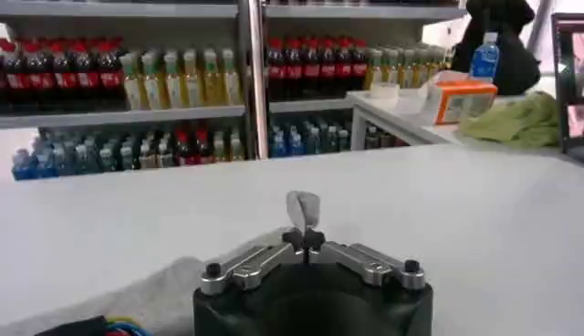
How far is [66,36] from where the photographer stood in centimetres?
126.0

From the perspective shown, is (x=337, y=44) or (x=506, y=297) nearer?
(x=506, y=297)

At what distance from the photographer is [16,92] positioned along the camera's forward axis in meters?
1.04

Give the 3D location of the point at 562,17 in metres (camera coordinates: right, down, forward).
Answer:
(0.481, -0.280, 0.540)

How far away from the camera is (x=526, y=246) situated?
0.32 metres

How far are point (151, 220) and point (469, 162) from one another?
1.654ft

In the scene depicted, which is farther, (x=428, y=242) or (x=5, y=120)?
(x=5, y=120)

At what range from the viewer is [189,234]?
33.2 cm

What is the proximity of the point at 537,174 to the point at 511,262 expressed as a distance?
26.4 centimetres

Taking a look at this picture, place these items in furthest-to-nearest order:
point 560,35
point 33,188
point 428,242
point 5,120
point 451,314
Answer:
point 5,120 > point 560,35 > point 33,188 > point 428,242 > point 451,314

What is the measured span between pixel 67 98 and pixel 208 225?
1.09 meters

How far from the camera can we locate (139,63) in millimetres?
1132

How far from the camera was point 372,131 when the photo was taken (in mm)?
1408

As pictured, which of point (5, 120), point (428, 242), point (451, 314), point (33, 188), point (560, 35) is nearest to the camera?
point (451, 314)

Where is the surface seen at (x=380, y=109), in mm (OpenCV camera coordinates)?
(250, -190, 894)

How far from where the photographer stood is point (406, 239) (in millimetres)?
325

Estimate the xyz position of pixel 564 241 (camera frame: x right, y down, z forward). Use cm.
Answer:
(29.0, 7.3, 32.2)

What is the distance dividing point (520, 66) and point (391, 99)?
482 mm

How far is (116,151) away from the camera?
121.7 centimetres

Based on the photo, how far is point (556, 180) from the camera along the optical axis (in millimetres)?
457

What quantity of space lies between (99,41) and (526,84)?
1.62 m

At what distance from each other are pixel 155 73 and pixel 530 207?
3.877ft

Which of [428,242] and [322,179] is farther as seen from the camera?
[322,179]
